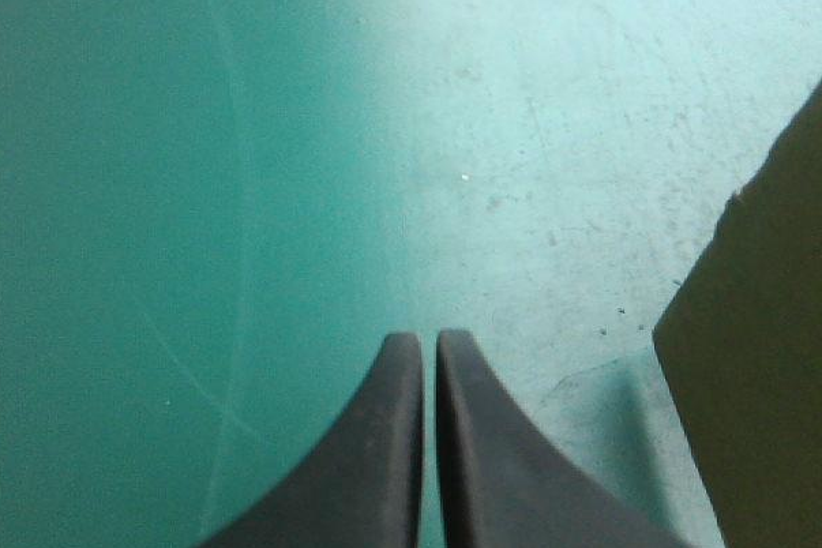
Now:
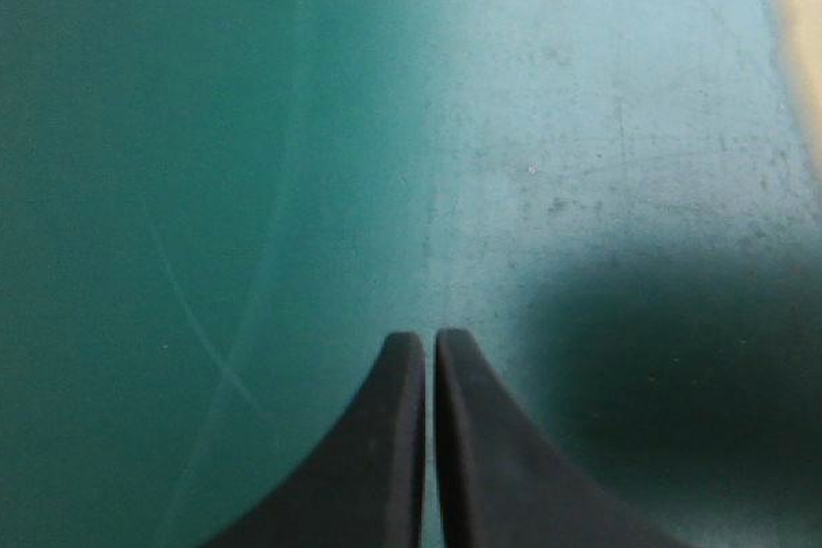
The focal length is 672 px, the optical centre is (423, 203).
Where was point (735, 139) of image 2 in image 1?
[638, 112]
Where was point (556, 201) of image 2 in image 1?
[492, 199]
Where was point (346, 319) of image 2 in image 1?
[323, 341]
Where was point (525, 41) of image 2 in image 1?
[438, 66]
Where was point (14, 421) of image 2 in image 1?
[40, 496]
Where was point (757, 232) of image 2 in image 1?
[672, 188]
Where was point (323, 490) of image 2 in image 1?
on the gripper
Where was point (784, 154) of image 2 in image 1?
[684, 116]
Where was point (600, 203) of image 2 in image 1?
[530, 193]
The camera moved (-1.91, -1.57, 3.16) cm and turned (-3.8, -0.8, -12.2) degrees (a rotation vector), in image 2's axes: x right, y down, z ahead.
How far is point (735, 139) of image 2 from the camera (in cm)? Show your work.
Same point in image 1: (638, 112)
Lens distortion: small
Without the rotation = (638, 112) rotated by (3.8, 0.8, 12.2) degrees = (670, 115)
Shift in x = 670 − 735 = -65 px
Pixels from centre = 670 − 423 = 247 px
Depth = (focal length × move right − pixels from centre × move ahead) / shift = (672 × (-1.91) − 247 × 3.16) / (-65) = (-1283.52 − 780.52) / (-65) = -2064.04 / (-65) = 31.8 cm
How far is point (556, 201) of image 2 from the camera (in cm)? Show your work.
Same point in image 1: (492, 199)
Lens distortion: small
Without the rotation = (492, 199) rotated by (3.8, 0.8, 12.2) degrees = (506, 170)
Shift in x = 506 − 556 = -50 px
Pixels from centre = 506 − 423 = 83 px
Depth = (focal length × move right − pixels from centre × move ahead) / shift = (672 × (-1.91) − 83 × 3.16) / (-50) = (-1283.52 − 262.28) / (-50) = -1545.8 / (-50) = 30.9 cm
